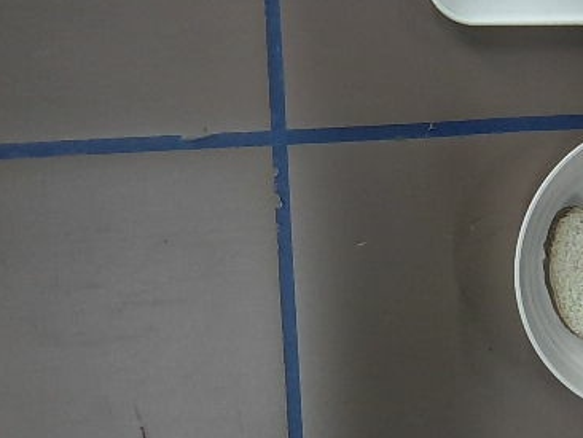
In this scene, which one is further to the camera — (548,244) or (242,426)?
(242,426)

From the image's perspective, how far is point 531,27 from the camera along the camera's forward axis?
1.567 ft

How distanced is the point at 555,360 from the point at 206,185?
25.7 cm

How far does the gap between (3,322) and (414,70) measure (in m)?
0.319

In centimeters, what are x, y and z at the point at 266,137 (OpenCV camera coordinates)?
(-1.6, -5.4, 49.2)

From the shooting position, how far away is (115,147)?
19.56 inches

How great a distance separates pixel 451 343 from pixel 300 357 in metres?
0.104

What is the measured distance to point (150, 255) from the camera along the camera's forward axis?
50.1 cm

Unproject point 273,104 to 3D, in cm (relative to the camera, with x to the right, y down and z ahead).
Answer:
(-1.2, -7.5, 49.0)

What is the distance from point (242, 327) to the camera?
50.2cm

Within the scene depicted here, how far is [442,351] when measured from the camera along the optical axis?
1.630ft

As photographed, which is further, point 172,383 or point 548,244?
point 172,383

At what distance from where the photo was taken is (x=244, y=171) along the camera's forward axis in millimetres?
494

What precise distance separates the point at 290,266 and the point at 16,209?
183 mm

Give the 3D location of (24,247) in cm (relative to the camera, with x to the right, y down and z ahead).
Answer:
(-17.5, 1.9, 50.4)

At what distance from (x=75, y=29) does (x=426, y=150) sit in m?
0.241

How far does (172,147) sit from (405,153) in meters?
0.153

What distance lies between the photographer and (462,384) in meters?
0.498

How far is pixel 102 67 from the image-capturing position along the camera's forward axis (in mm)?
493

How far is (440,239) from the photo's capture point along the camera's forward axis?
1.612 feet
